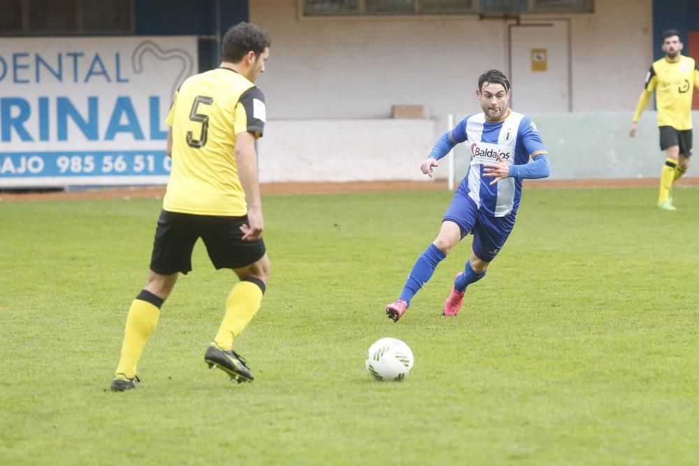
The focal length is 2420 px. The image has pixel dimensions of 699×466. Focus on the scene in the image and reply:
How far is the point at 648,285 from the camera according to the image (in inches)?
736

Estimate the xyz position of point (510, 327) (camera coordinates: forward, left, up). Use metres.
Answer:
(15.10, -1.00, -0.59)

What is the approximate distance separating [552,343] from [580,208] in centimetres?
1983

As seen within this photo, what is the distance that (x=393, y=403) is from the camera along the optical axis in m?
10.8

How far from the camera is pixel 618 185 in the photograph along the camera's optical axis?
41.9m

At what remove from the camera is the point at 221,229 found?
37.6ft

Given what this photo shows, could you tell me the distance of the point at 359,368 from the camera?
12.6 meters

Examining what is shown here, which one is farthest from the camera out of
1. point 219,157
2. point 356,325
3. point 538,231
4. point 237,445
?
point 538,231

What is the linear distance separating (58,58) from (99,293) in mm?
24363

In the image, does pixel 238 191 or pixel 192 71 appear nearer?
pixel 238 191

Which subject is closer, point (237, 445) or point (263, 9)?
point (237, 445)

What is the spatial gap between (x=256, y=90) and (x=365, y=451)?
2821 mm

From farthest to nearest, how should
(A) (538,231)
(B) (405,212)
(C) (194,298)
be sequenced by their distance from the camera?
(B) (405,212) > (A) (538,231) > (C) (194,298)

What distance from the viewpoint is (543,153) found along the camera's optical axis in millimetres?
15344

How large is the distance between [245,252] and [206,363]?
2.08ft

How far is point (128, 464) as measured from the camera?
8.98m

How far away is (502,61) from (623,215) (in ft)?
57.7

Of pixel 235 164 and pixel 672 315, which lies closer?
pixel 235 164

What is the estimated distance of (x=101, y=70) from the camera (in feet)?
141

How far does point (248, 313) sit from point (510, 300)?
19.6 feet

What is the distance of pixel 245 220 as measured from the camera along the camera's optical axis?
457 inches

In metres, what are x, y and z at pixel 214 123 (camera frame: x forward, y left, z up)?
(11.41, 0.64, 0.51)

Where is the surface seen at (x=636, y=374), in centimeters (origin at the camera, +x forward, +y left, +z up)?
(1192, -141, -70)
